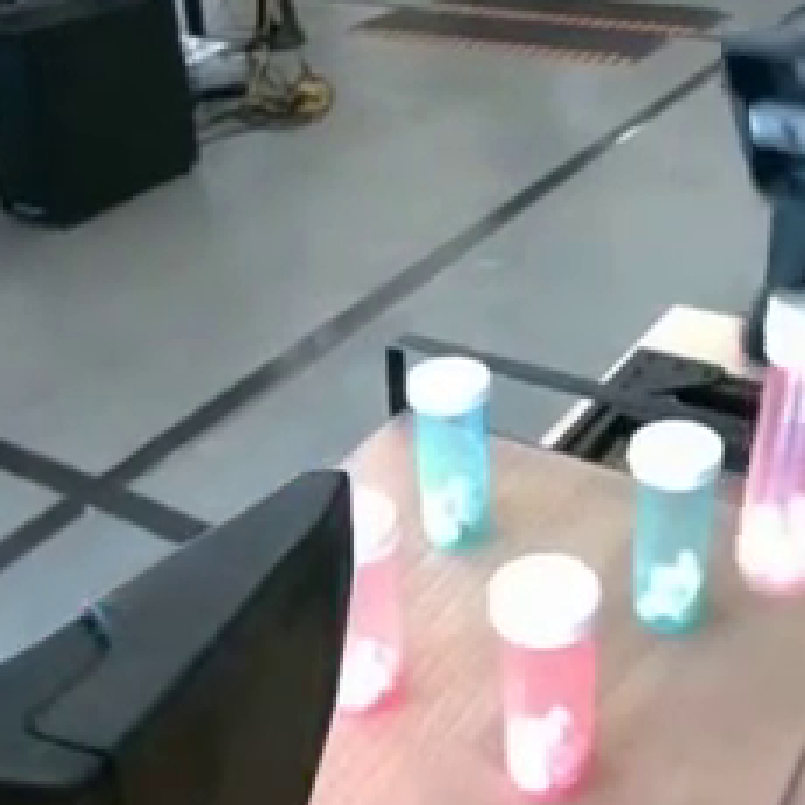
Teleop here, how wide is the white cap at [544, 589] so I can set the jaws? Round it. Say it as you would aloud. one inch
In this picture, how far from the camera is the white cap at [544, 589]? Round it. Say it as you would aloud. eleven inches
